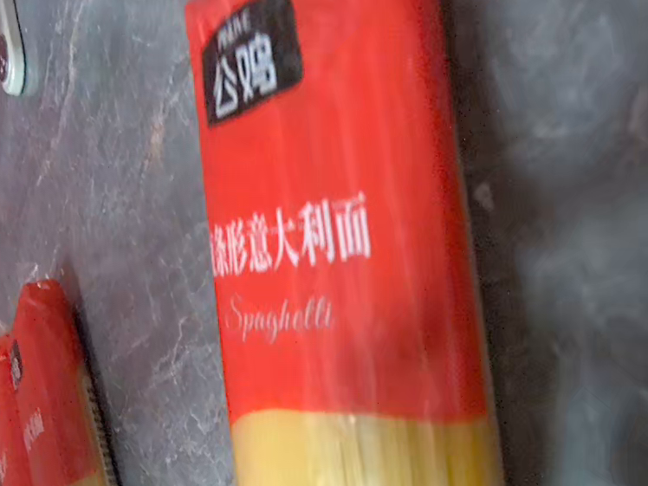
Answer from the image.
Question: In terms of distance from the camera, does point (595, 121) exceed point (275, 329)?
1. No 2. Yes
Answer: 1. No

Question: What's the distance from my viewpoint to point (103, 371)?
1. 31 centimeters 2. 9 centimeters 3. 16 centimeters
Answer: 1. 31 centimeters

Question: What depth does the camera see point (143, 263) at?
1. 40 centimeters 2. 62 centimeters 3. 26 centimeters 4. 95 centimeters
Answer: 3. 26 centimeters

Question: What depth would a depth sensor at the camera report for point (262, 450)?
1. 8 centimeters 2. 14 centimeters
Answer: 2. 14 centimeters

